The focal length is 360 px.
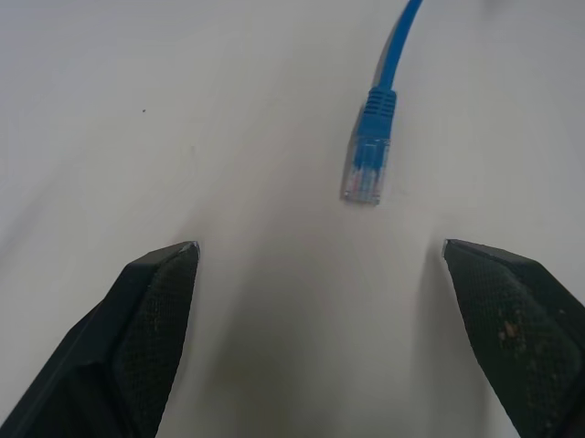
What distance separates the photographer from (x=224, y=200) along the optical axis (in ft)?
0.391

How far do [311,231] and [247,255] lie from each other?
0.021 m

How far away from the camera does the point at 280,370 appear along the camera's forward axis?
9.8cm

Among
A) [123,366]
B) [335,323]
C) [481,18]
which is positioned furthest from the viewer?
[481,18]

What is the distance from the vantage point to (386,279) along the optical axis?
109mm

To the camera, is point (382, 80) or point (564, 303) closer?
point (564, 303)

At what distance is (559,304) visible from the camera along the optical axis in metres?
0.064

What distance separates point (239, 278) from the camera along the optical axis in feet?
0.358

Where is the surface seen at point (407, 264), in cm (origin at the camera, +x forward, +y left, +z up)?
(11.1, -3.5, -1.4)

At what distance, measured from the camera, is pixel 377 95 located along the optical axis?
0.125 metres

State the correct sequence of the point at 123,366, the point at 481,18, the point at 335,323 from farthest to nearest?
the point at 481,18 > the point at 335,323 > the point at 123,366

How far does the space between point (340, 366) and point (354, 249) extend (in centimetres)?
3.5

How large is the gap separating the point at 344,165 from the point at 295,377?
0.226ft

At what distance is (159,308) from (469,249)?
2.92 inches

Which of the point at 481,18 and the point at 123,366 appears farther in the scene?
the point at 481,18

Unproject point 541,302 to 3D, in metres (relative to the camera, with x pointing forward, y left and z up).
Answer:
(0.064, -0.045, -0.015)

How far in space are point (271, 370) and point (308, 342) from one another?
1.3cm

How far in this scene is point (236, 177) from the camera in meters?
0.122

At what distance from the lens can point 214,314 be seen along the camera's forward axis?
105 millimetres

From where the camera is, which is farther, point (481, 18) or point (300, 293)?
point (481, 18)

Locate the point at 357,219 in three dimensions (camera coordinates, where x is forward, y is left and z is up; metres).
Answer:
(0.116, -0.021, 0.000)

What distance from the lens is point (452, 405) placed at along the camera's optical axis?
9.5 cm

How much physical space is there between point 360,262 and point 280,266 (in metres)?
0.025
